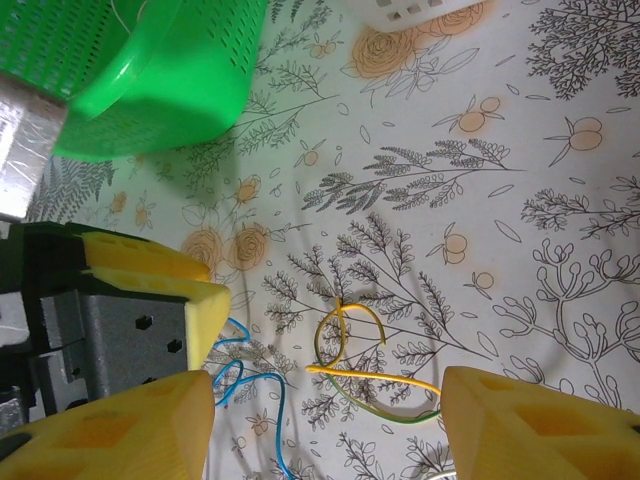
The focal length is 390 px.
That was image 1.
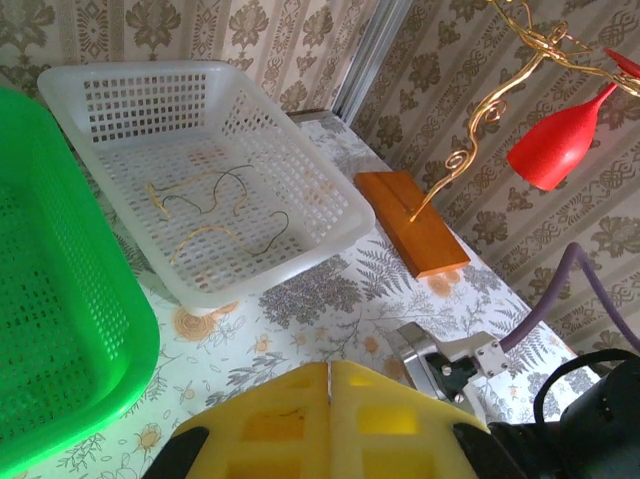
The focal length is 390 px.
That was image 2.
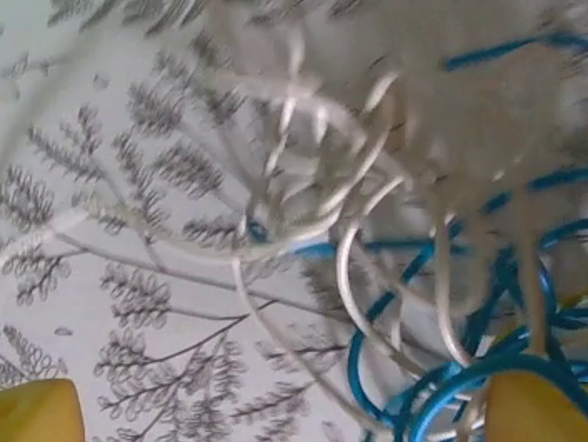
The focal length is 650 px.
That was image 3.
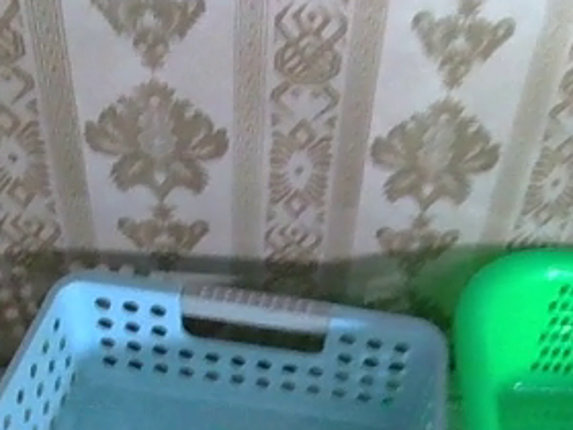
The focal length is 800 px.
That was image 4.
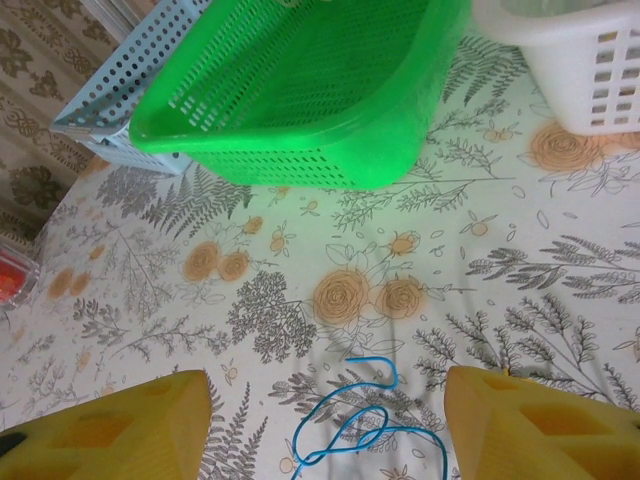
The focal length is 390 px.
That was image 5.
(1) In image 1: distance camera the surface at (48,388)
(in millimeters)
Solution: 129 mm
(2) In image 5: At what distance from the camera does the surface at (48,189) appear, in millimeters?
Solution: 618 mm
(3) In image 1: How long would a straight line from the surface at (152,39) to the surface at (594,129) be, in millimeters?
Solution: 191 mm
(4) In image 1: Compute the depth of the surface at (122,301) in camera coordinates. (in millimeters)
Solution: 133 mm
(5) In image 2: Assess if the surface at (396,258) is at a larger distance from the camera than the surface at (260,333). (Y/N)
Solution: Y
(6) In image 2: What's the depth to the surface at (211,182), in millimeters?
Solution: 546 mm
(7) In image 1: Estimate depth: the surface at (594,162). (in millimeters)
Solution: 154 mm
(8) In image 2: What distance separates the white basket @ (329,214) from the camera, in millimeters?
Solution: 517 mm
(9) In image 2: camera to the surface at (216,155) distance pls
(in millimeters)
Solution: 586 mm
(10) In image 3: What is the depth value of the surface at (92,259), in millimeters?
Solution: 153 mm
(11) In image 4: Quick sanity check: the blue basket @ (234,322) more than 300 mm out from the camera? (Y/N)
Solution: Y
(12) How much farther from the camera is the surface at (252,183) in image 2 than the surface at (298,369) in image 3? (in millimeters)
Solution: 439 mm
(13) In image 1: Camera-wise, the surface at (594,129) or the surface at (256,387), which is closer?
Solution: the surface at (594,129)
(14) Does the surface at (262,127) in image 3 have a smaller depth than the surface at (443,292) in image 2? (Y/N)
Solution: Y
